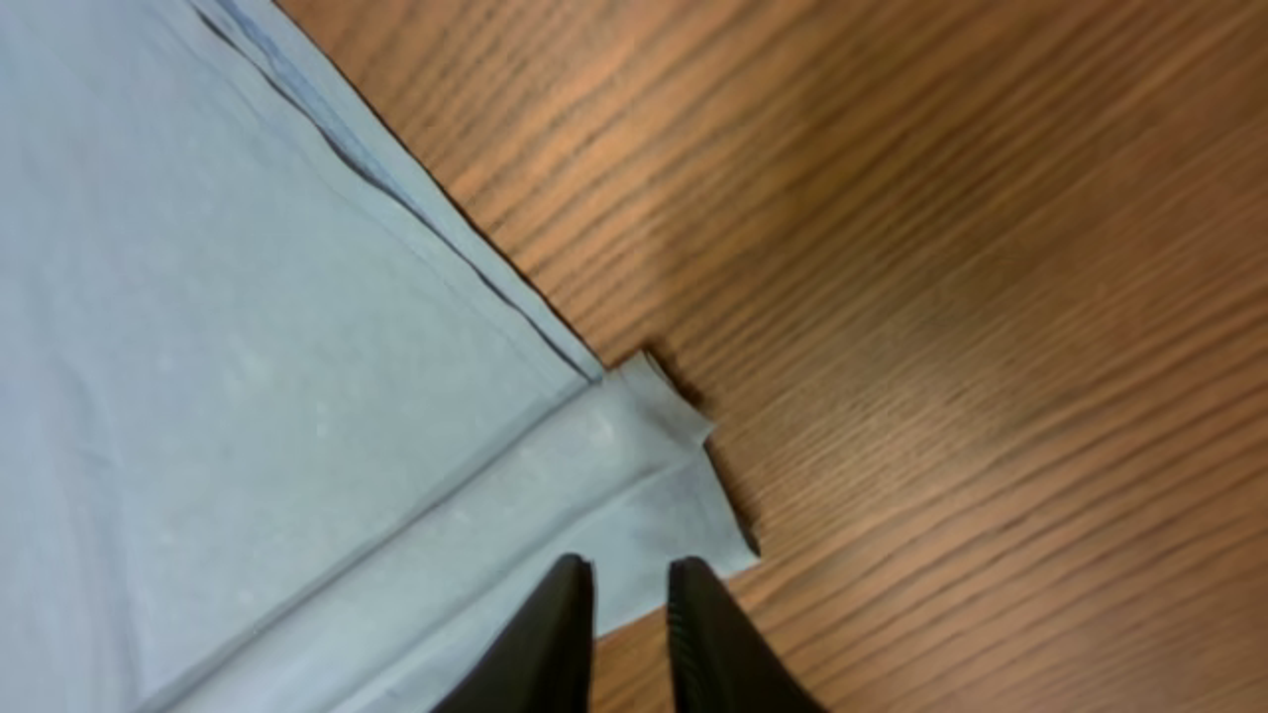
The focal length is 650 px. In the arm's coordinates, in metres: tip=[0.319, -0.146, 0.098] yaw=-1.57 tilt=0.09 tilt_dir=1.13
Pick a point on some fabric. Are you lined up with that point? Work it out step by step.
Fabric: at (323, 436)
Where the gripper would land: (660, 337)
Offset right in the image ≈ -0.114 m
Offset up in the image ≈ -0.042 m
Image right, in the arm's axes = (cos(yaw), sin(yaw)) = (cos(-1.57), sin(-1.57)) = (0.001, -1.000)
Image up, in the arm's axes = (-sin(yaw), cos(yaw)) = (1.000, 0.001)
Move = offset right × image right + offset up × image up = -0.114 × (0.001, -1.000) + (-0.042) × (1.000, 0.001) = (-0.042, 0.114) m
New position = tip + move = (0.319, -0.146) + (-0.042, 0.114) = (0.277, -0.032) m
Length of the move = √((-0.042)² + 0.114²) = 0.121 m
Lined up (within 0.02 m)? 0.121 ≥ 0.02, so no
